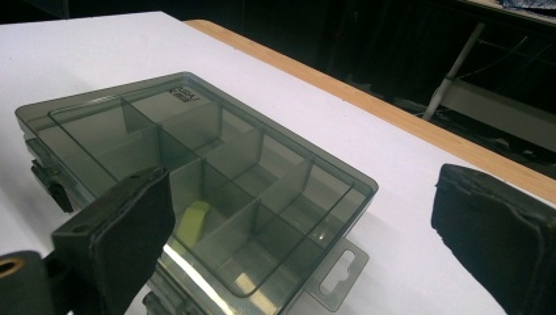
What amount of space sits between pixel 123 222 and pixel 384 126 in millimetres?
329

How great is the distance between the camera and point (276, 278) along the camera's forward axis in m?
0.121

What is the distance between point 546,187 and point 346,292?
0.350 meters

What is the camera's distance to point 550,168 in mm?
1601

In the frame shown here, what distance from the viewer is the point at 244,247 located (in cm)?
18.5

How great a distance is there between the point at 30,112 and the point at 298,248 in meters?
0.182

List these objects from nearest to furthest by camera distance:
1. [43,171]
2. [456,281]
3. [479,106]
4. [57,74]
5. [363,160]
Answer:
[43,171] → [456,281] → [363,160] → [57,74] → [479,106]

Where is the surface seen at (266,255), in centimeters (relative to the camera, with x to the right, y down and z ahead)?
(-0.6, 6.2, 18.1)

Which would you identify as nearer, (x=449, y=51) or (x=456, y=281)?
(x=456, y=281)

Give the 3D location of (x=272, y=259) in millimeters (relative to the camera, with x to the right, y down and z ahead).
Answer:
(-3, 64, 180)

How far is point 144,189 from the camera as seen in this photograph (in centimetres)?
7.4

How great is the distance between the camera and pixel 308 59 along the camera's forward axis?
4.856 feet

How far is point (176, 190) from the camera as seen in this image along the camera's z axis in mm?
182

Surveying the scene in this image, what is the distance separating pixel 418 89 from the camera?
1916mm

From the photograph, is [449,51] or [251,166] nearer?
[251,166]

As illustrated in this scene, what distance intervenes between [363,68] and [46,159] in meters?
2.111

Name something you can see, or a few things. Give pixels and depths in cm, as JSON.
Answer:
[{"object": "box", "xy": [217, 150], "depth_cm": 19.4}]

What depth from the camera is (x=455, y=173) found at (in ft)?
0.266
